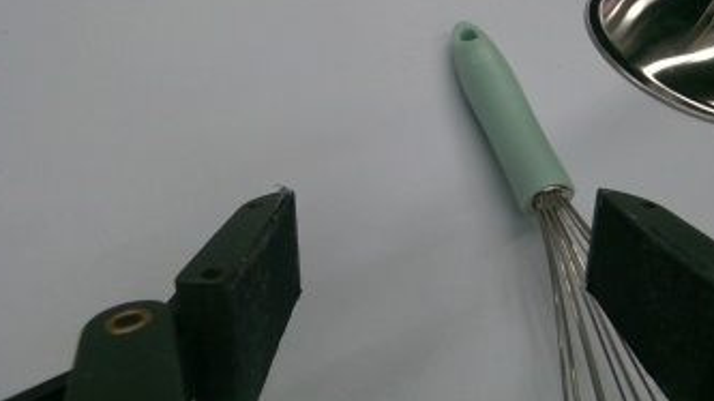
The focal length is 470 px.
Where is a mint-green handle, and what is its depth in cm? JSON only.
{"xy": [507, 121], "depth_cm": 20.1}
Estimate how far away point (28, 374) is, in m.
0.147
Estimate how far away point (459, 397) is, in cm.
15.6
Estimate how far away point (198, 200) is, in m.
0.189
